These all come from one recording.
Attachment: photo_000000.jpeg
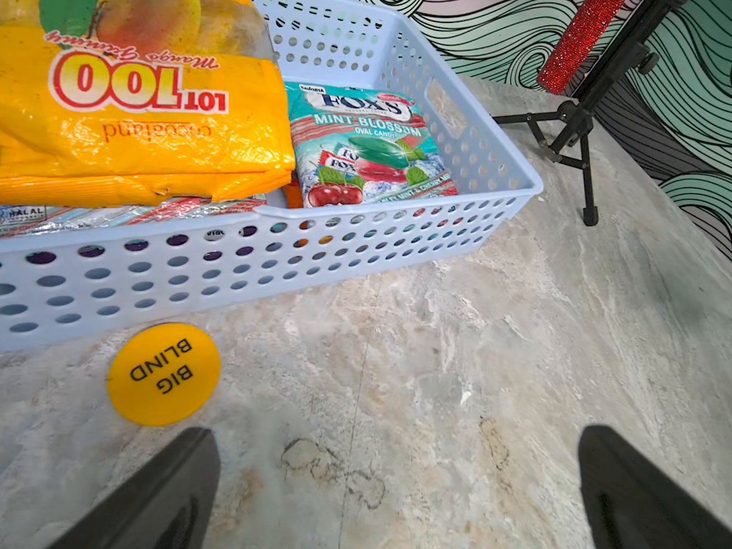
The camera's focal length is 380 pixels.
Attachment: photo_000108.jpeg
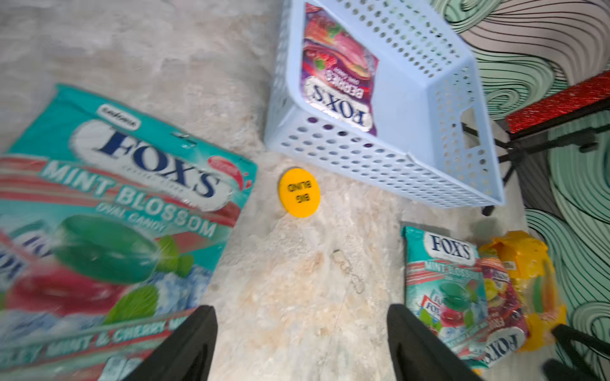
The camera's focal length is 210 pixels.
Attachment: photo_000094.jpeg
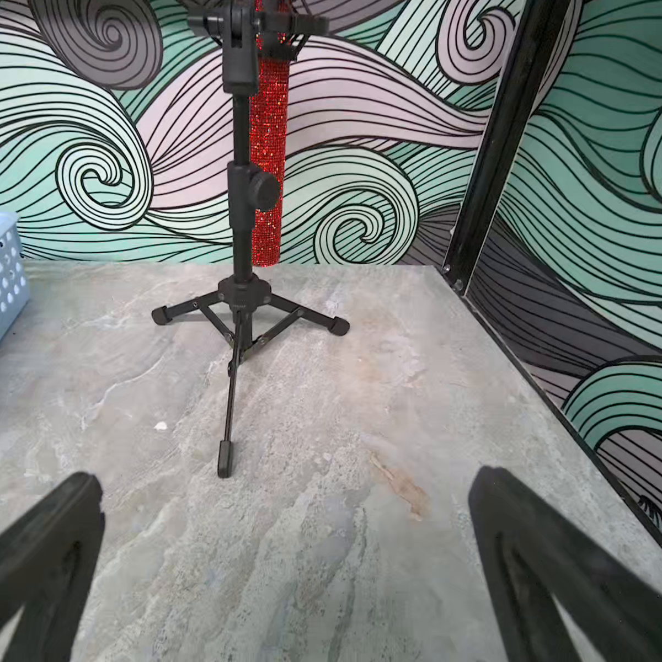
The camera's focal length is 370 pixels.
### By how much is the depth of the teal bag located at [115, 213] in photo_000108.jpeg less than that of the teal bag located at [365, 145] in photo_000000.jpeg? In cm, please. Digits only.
17.1

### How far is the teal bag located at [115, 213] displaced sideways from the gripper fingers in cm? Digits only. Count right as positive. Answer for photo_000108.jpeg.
-11.4

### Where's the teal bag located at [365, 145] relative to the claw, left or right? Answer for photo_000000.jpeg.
left

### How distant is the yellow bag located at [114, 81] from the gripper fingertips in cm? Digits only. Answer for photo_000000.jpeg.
19.1

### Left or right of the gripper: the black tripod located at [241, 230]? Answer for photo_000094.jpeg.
left

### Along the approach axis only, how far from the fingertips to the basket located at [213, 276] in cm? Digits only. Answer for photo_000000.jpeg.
10.4

